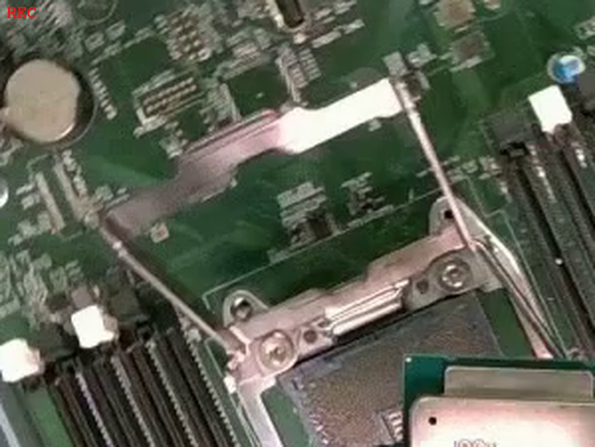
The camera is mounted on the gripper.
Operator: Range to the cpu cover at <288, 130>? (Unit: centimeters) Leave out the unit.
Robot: 18.9
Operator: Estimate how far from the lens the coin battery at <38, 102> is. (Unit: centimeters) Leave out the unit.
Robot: 19.3
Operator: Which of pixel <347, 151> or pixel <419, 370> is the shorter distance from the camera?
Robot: pixel <419, 370>
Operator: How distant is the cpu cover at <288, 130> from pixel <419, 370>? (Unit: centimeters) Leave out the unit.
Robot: 6.6
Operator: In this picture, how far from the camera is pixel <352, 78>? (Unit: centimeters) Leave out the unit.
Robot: 18.7
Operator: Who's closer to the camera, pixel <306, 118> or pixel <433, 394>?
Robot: pixel <433, 394>
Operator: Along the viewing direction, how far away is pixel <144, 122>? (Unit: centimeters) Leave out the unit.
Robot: 19.5
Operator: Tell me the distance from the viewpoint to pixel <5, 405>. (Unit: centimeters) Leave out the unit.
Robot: 20.2
